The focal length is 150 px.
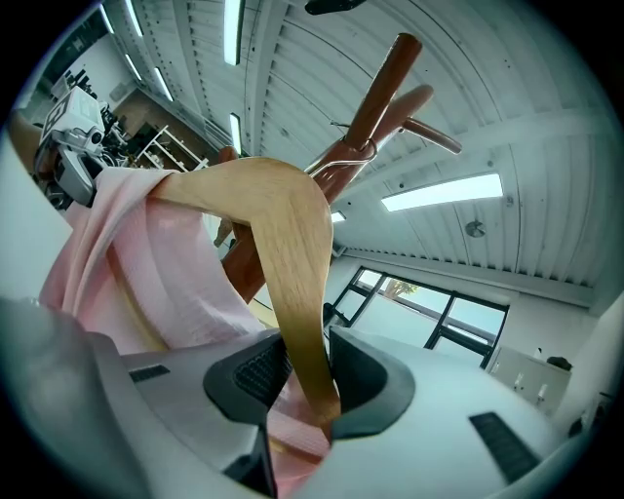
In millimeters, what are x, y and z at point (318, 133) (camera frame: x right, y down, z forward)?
(91, -1602, 1670)

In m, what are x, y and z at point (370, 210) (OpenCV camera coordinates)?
(1.050, -0.747, 2.488)

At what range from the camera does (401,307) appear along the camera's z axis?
107.11 inches

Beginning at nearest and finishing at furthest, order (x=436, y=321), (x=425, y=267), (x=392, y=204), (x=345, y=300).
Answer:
(x=392, y=204)
(x=436, y=321)
(x=425, y=267)
(x=345, y=300)

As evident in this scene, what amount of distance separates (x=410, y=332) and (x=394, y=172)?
2.69 metres

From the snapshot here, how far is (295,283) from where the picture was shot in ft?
0.23

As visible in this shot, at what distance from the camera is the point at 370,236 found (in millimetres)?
3301

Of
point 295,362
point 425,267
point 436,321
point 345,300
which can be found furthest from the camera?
point 345,300

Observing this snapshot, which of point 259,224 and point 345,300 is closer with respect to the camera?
point 259,224

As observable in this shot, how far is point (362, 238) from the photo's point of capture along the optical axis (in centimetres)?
367.0

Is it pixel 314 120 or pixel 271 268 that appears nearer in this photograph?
pixel 271 268

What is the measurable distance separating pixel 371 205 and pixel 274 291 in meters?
2.63

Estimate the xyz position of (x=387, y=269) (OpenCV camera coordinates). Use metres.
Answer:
(1.922, 0.455, 3.467)

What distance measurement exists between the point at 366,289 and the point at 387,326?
1.31m

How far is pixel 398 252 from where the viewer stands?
302.3cm

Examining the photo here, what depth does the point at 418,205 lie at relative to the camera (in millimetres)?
1249

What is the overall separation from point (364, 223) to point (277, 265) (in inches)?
126.34

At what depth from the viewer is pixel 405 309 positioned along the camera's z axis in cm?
262.0

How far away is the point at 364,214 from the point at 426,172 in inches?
59.73

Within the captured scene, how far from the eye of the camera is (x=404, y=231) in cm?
232.7

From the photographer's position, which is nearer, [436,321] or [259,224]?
[259,224]

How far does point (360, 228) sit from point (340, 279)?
1998 mm

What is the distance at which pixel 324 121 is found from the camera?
145.7 centimetres
